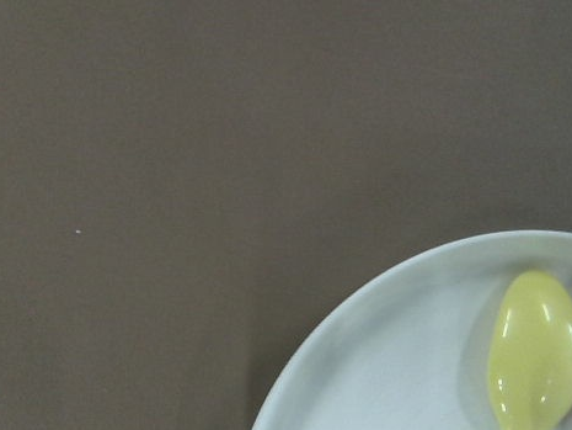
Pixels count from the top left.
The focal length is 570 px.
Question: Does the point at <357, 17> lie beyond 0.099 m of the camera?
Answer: yep

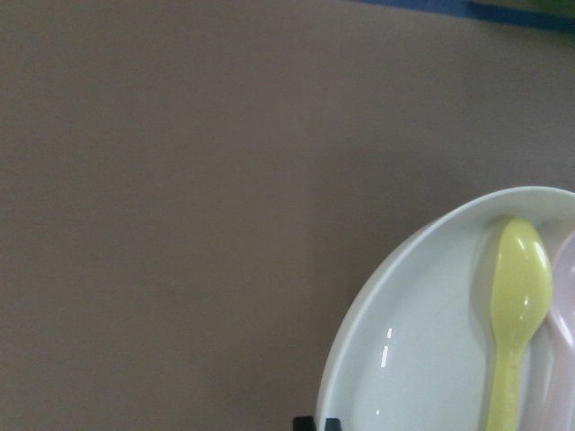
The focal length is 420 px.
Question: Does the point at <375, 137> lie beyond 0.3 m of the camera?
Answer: nope

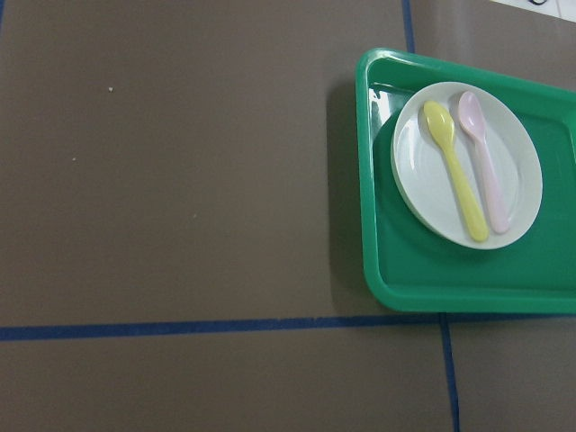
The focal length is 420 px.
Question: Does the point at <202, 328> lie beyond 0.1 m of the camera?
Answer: yep

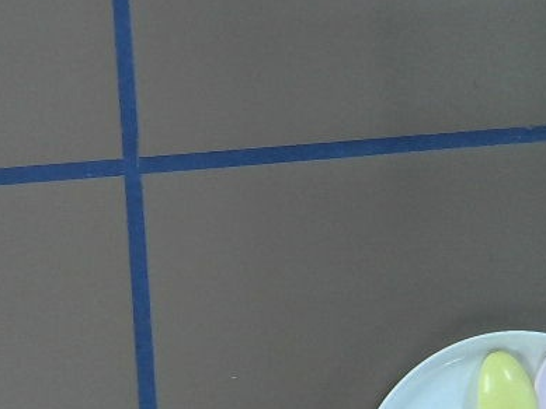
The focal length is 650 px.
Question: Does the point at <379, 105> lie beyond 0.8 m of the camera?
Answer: nope

